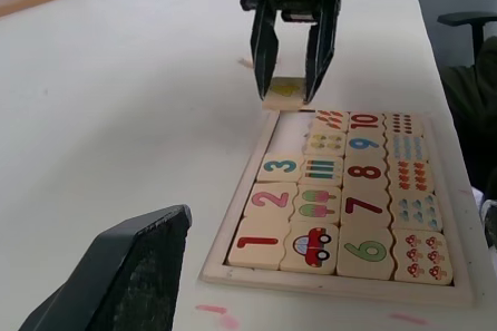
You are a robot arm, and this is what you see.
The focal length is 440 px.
Is the tile wider than what fits between fingers that open to 0.04 metres? (Y/N)

N

To move the puzzle board located at (340, 211) onto the spot where the tile located at (311, 242) is, which way and how far in camera left/right, up/down and forward/back? Give it in metres.

0.017 to the left; 0.014 down; 0.022 back

